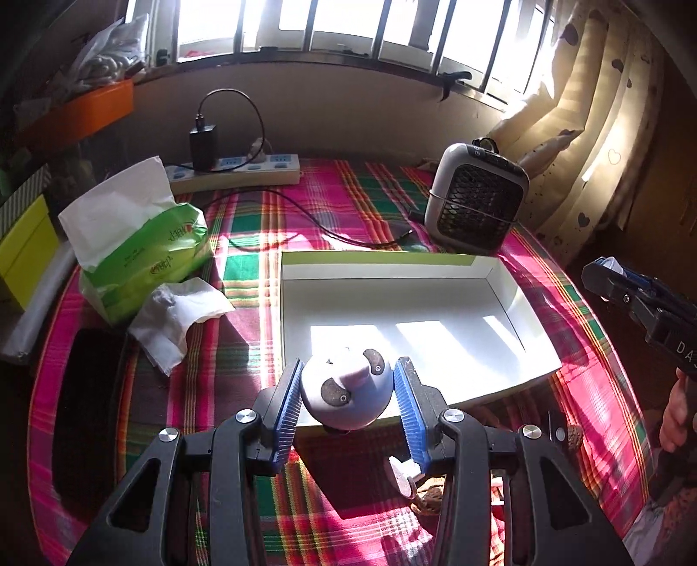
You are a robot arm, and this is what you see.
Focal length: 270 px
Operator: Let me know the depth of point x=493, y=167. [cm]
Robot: 24.1
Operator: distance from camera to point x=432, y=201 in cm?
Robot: 29.9
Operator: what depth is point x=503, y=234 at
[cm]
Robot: 29.1
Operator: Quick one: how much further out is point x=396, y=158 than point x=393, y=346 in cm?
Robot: 32.5
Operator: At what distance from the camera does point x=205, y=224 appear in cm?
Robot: 22.9
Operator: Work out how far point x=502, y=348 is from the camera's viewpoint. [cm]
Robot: 22.9
